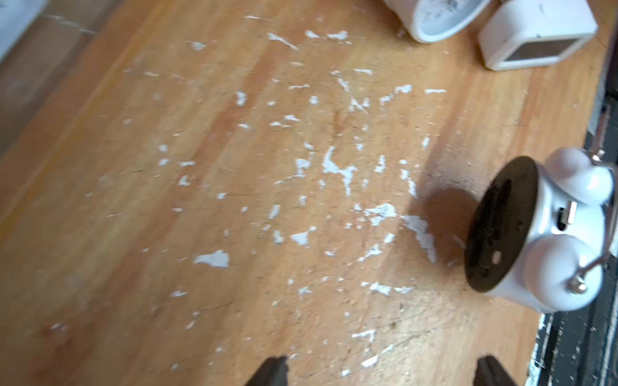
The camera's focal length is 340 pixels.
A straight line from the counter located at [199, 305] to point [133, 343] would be four centimetres long.
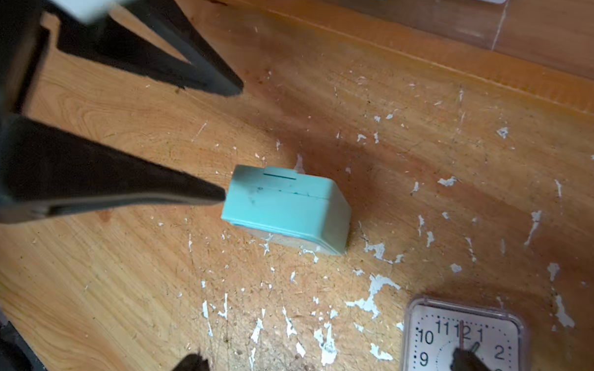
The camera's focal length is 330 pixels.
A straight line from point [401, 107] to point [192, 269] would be nineteen centimetres long.
